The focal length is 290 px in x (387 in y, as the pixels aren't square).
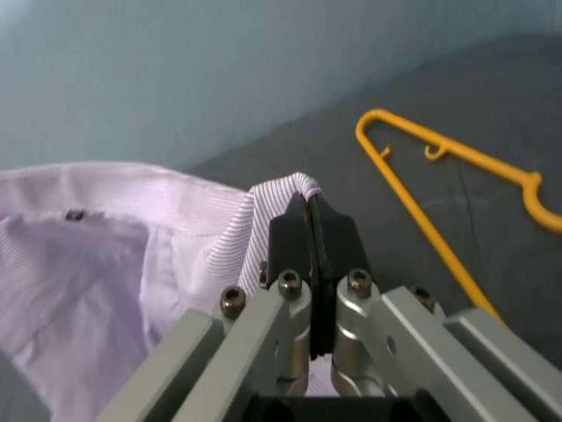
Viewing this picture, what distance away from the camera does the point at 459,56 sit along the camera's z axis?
0.44m

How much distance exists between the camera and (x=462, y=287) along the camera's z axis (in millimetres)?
270

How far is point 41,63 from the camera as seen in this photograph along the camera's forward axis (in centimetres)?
56.3

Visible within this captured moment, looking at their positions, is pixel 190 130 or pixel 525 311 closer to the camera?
pixel 525 311

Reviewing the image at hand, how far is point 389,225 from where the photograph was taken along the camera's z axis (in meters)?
0.34

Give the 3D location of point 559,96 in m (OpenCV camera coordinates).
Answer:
(0.331, -0.102, 0.332)

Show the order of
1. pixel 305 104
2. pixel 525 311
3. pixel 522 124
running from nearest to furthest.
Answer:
pixel 525 311 → pixel 522 124 → pixel 305 104

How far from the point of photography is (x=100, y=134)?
66.4 centimetres

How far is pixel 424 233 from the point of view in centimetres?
31.5

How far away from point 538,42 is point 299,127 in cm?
36.1

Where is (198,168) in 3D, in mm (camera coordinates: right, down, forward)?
(-187, -78, 668)

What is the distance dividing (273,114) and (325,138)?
13.6 centimetres

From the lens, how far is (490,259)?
0.28 metres

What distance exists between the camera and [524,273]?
0.843 feet

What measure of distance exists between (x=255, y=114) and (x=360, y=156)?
246 mm

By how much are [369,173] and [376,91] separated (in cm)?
15.4

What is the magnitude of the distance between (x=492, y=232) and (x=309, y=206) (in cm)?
25.4

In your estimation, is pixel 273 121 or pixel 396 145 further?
pixel 273 121

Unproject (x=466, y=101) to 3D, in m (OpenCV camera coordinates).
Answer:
(0.260, -0.115, 0.389)

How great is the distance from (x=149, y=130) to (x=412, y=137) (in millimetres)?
539

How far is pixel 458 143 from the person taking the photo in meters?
0.36

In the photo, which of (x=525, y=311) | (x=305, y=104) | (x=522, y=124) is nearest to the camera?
(x=525, y=311)

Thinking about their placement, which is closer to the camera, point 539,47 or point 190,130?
point 539,47
